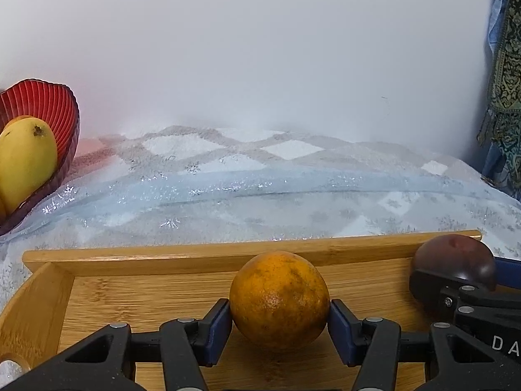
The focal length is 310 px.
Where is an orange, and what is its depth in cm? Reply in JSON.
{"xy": [279, 295], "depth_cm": 13.1}
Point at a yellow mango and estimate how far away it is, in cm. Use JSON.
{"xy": [25, 149], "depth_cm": 19.9}
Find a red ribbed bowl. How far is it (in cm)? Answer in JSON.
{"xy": [51, 102], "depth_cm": 26.9}
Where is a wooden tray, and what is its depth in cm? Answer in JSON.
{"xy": [76, 292], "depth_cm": 17.5}
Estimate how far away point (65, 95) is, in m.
0.273
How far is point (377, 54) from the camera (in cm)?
44.6
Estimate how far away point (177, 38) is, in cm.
38.5
